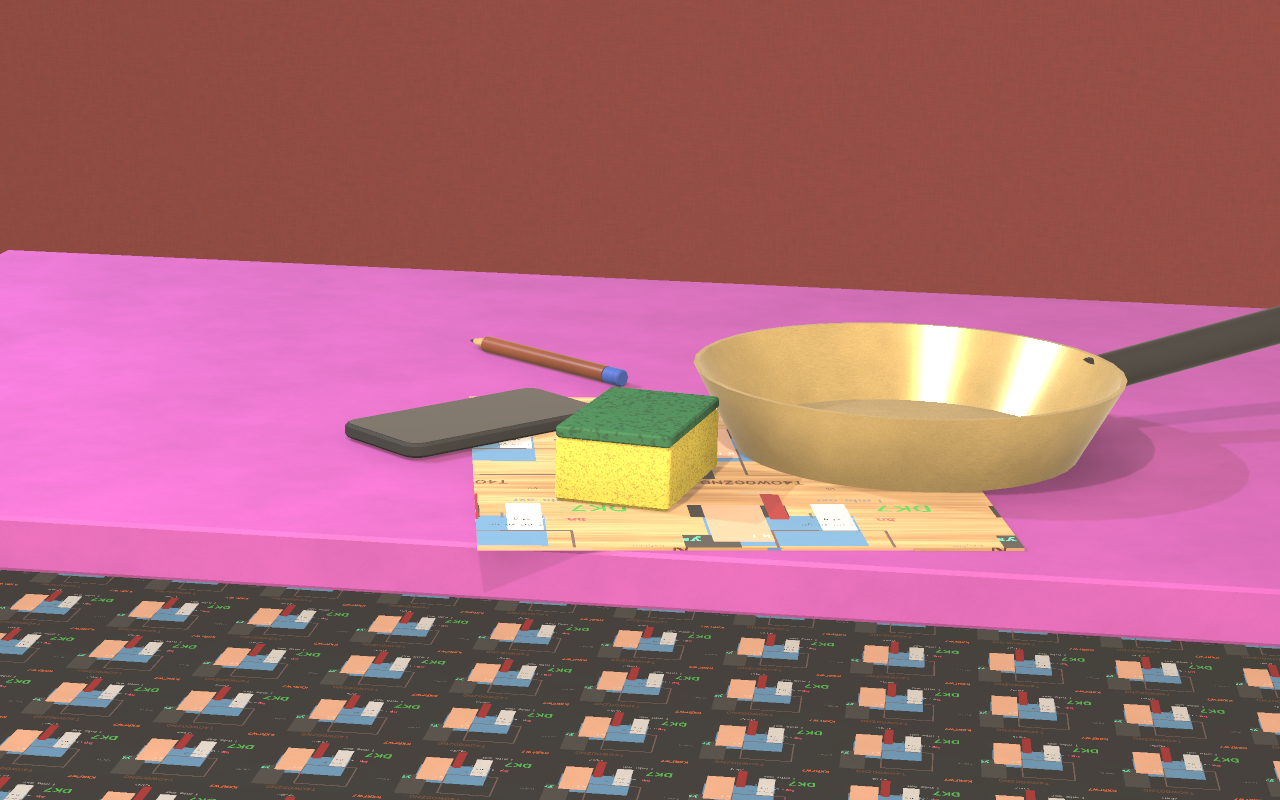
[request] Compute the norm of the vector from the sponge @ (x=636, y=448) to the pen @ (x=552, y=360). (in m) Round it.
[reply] 0.3m.
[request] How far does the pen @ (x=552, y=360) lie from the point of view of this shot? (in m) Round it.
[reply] 1.6m.
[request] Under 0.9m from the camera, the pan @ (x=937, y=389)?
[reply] No.
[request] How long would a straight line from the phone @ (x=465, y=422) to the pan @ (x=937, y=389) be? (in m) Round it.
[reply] 0.3m.
